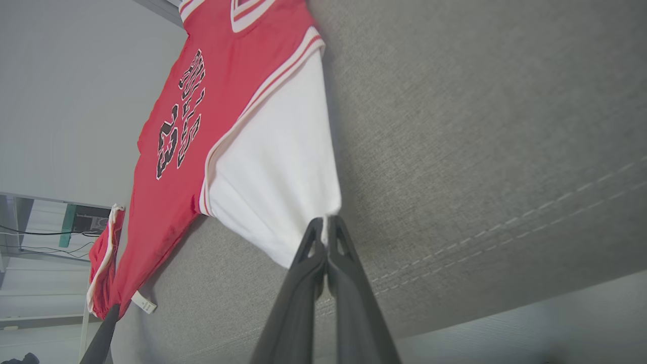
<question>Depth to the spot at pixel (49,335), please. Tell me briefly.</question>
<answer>Around 1.487 meters.</answer>
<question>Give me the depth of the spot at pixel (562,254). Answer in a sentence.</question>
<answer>It's roughly 0.071 meters from the lens.</answer>
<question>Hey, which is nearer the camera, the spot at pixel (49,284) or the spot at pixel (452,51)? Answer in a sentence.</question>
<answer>The spot at pixel (452,51) is closer to the camera.</answer>
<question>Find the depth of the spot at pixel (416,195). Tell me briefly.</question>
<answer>Around 0.097 meters.</answer>
